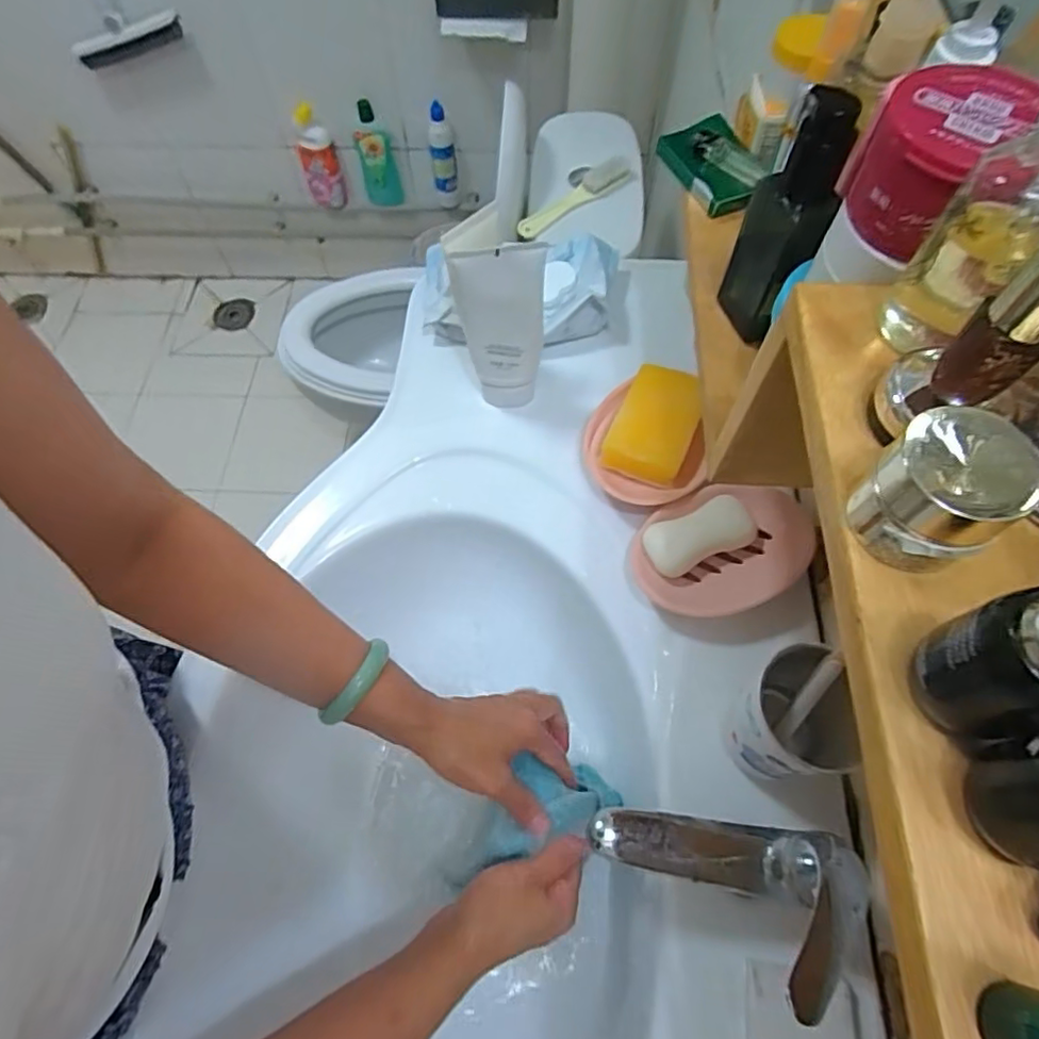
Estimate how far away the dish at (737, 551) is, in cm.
53.0
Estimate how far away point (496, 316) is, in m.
0.554
